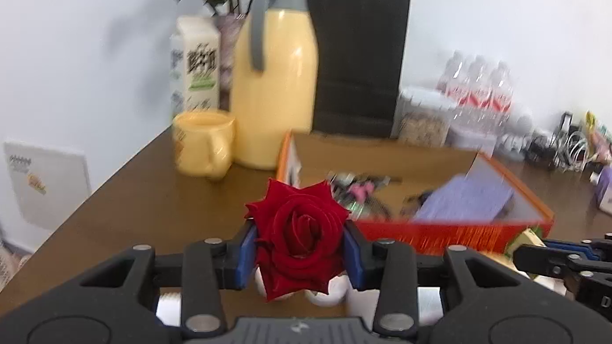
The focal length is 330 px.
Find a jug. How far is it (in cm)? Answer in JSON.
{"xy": [275, 73], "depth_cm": 47.8}
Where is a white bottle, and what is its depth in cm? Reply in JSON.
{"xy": [454, 65], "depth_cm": 68.8}
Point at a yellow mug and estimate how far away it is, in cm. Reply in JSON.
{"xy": [203, 134], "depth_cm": 45.7}
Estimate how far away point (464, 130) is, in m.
0.657
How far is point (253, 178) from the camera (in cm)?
49.2
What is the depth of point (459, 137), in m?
0.635
